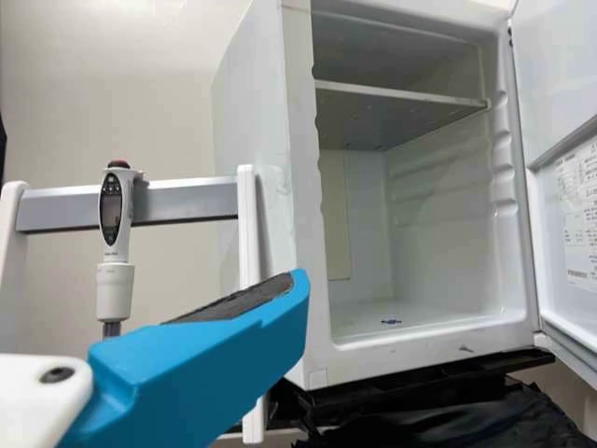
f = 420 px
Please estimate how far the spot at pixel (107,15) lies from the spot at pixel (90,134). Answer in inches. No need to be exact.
About 12 in.

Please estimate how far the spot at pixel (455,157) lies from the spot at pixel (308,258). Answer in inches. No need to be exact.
About 11 in.

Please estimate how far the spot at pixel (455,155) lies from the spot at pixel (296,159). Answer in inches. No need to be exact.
About 10 in.

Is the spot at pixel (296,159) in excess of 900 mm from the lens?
No.

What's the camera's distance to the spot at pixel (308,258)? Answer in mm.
About 385 mm.

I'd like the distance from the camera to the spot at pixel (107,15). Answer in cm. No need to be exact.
About 104 cm.

